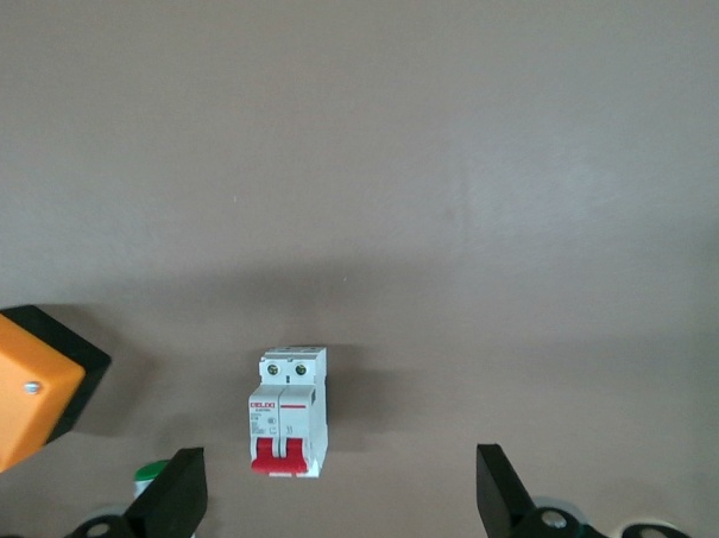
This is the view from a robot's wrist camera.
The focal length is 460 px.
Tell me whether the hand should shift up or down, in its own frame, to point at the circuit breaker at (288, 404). Down
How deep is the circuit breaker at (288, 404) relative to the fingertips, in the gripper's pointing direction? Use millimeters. Roughly 108 mm
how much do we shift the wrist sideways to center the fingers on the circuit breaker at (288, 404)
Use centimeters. Left by 3.8 cm
